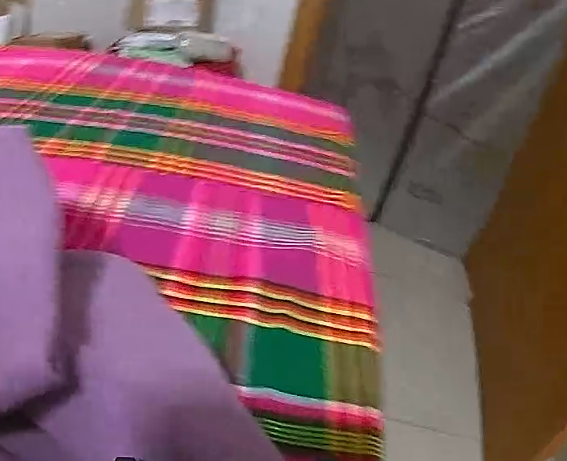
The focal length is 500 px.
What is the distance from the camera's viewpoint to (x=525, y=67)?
147.5 centimetres

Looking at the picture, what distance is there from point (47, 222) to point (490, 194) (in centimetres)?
179.1

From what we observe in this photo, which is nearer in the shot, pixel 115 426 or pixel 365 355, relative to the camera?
pixel 115 426

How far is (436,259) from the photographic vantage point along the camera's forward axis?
1799mm

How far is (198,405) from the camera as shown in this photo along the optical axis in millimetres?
126

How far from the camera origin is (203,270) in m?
0.25

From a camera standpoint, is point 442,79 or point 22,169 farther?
point 442,79

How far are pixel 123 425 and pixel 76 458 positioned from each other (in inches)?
0.85

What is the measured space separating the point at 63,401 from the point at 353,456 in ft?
0.37

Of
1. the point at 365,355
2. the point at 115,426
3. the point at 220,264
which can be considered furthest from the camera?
the point at 220,264

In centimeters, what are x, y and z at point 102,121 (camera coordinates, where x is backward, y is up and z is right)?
(-38.7, 9.6, -14.6)

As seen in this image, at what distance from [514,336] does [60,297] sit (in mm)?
1280

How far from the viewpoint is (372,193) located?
178.7cm

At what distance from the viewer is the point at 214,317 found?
8.76 inches

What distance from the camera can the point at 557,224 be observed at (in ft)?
3.84

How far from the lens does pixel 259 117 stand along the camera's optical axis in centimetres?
47.3

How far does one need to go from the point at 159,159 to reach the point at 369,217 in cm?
155.0

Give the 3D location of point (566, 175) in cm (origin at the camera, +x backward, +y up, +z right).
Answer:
(-119.5, 18.9, 77.4)

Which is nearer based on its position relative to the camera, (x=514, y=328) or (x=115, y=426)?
(x=115, y=426)

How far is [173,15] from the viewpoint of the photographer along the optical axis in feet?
3.74

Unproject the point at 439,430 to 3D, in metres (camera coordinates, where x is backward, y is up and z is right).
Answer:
(-1.104, -0.474, 0.398)

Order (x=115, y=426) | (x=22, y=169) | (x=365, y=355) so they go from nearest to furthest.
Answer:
(x=115, y=426)
(x=22, y=169)
(x=365, y=355)

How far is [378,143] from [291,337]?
154.6cm
